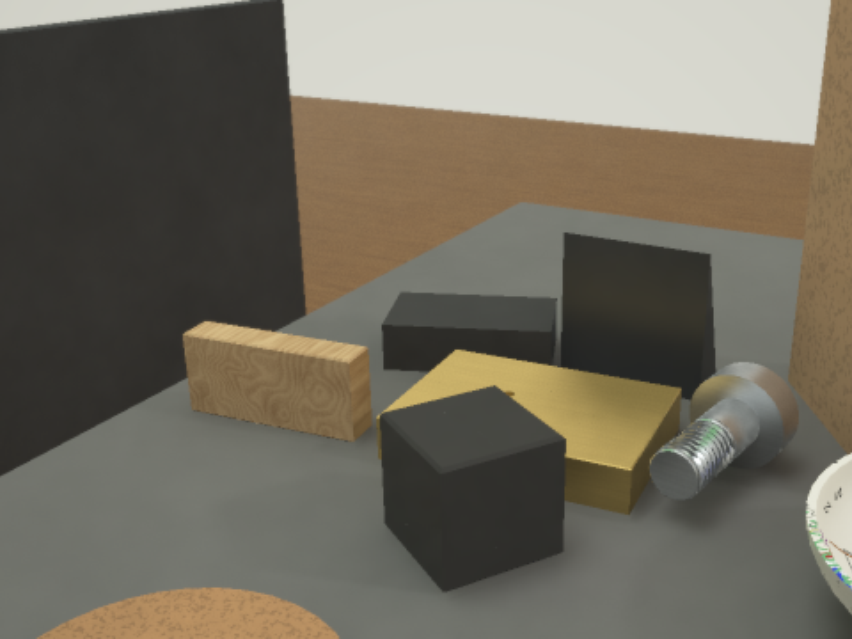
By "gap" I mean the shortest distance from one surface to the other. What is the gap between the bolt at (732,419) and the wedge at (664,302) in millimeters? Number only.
33
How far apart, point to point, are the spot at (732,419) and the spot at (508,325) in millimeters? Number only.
130
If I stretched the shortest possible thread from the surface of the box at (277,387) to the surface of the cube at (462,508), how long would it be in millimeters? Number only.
61
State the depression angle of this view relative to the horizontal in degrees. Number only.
22
